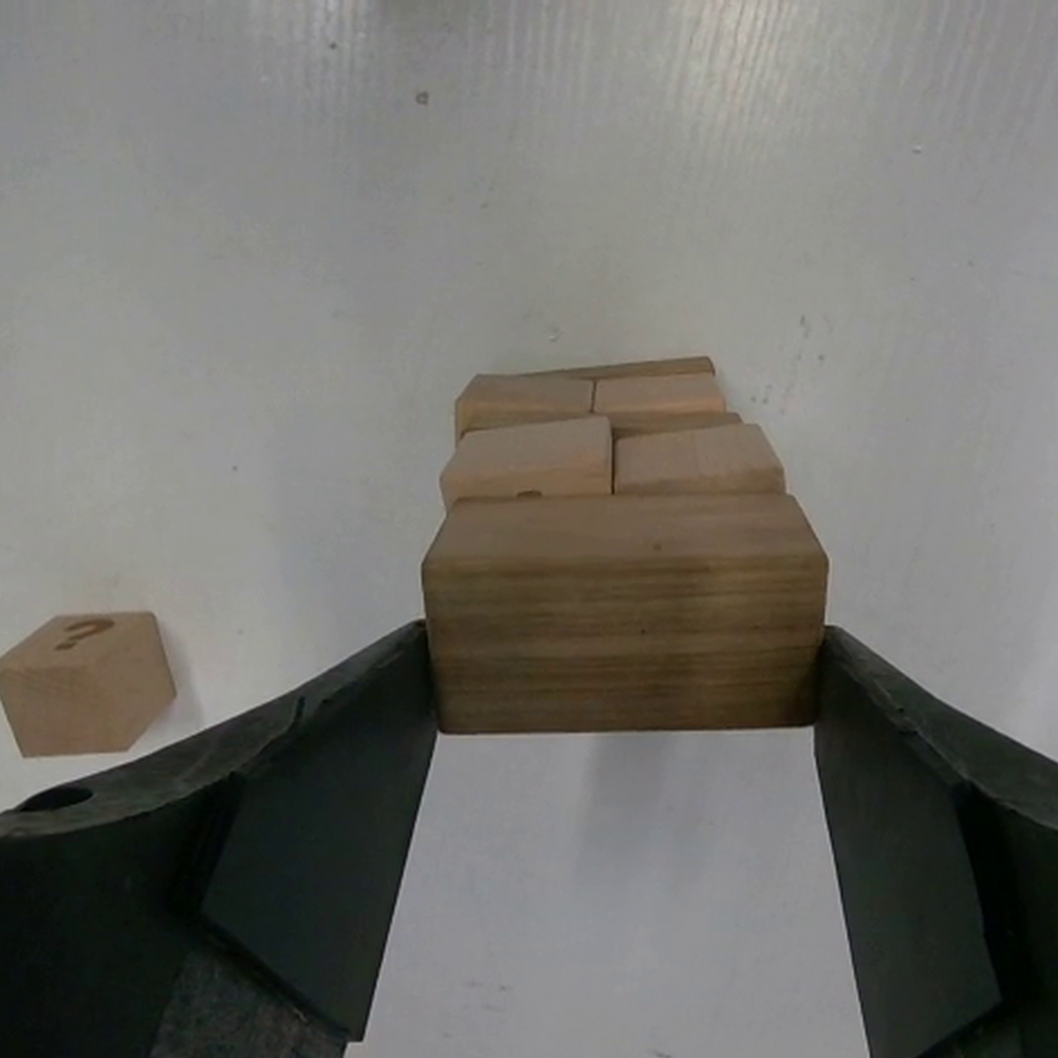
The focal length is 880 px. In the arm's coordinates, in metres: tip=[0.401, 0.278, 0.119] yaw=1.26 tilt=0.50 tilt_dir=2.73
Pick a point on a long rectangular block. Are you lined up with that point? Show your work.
Long rectangular block: pixel (626, 613)
Spot straight below the gripper: (623, 642)
Offset right in the image ≈ 0.001 m
Offset up in the image ≈ 0.013 m
Image right, in the arm's axes = (cos(yaw), sin(yaw)) = (cos(1.26), sin(1.26)) = (0.306, 0.952)
Image up, in the arm's axes = (-sin(yaw), cos(yaw)) = (-0.952, 0.306)
Move = offset right × image right + offset up × image up = 0.001 × (0.306, 0.952) + 0.013 × (-0.952, 0.306) = (-0.012, 0.005) m
Goal = tip + move = (0.401, 0.278) + (-0.012, 0.005) = (0.389, 0.283) m
Distance to move = √((-0.012)² + 0.005²) = 0.013 m
Lined up (within 0.02 m)? 0.013 < 0.02, so yes
